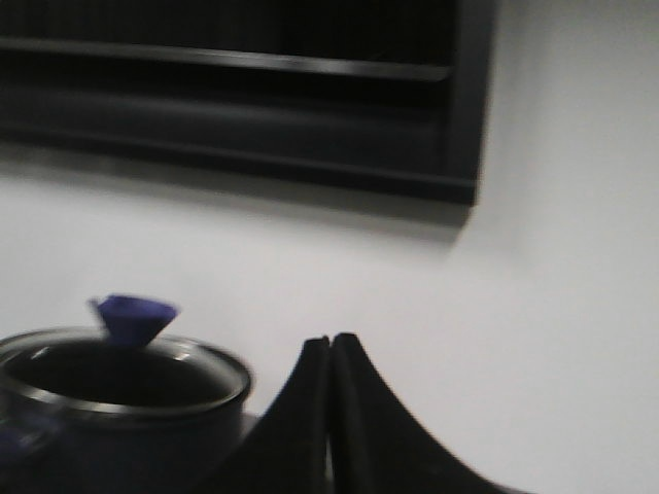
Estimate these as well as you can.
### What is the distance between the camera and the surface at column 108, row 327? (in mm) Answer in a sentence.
Its depth is about 369 millimeters.

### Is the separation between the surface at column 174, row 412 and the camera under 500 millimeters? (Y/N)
Y

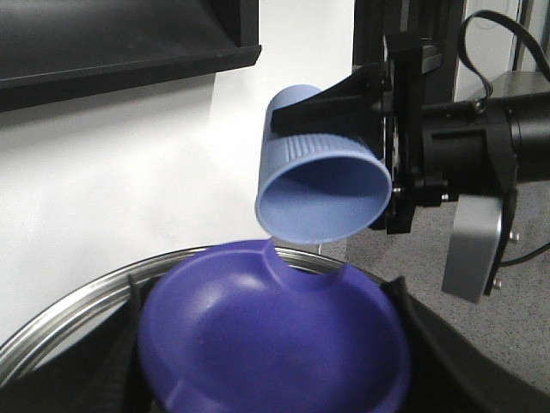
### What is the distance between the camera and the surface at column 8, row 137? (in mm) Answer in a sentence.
Its depth is about 366 millimeters.

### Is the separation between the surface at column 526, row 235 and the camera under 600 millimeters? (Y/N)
N

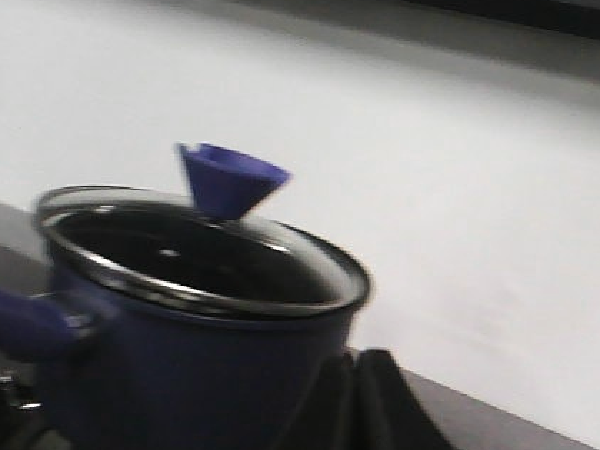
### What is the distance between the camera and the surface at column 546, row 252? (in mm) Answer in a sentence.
Its depth is about 566 millimeters.

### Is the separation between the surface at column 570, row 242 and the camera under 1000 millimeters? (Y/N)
Y

